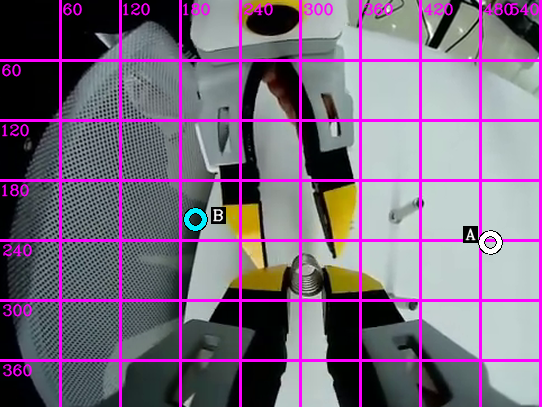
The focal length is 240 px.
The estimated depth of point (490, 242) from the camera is 23.5 cm.
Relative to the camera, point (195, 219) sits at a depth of 29.3 cm.
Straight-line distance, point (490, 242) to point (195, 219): 41.8 cm.
